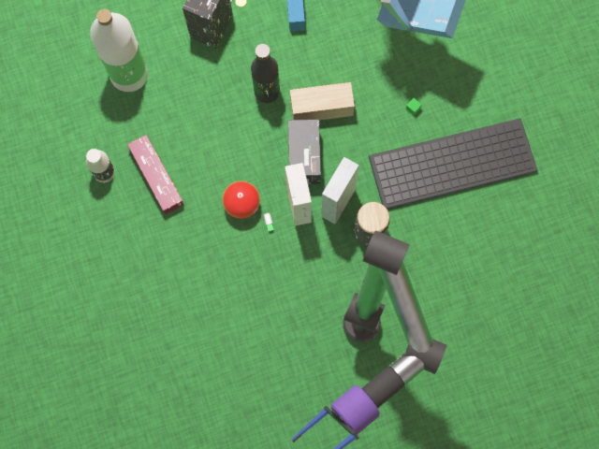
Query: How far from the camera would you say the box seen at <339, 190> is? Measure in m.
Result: 2.22 m from the camera.
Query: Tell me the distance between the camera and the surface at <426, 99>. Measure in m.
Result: Roughly 2.46 m.
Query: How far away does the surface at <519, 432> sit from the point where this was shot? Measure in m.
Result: Around 2.28 m.
